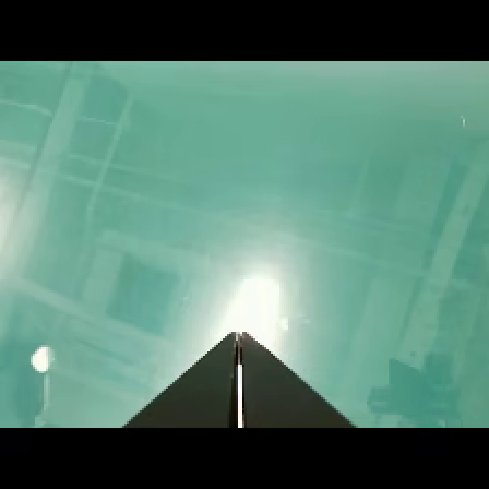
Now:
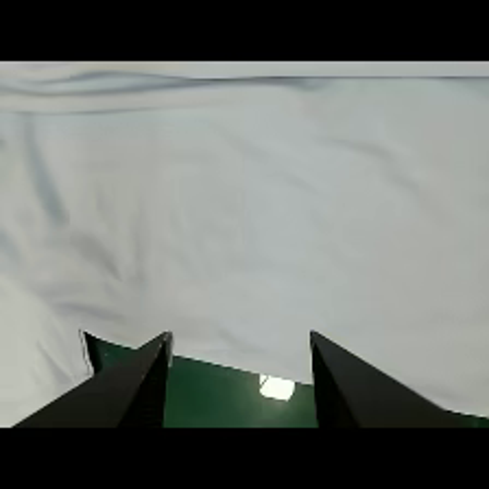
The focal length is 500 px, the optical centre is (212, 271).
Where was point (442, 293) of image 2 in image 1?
out of view
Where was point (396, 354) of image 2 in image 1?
out of view
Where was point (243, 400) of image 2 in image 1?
out of view
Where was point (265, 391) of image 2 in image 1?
out of view
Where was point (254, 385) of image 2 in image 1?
out of view
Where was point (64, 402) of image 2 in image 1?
on the gripper
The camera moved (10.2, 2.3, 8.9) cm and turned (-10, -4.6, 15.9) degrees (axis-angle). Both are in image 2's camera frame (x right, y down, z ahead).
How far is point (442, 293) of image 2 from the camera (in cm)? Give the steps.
Same point in image 1: out of view, so can't triangulate
Depth by eye ≈ 30.9 cm
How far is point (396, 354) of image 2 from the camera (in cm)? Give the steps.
Same point in image 1: out of view, so can't triangulate
Depth by eye ≈ 32.5 cm
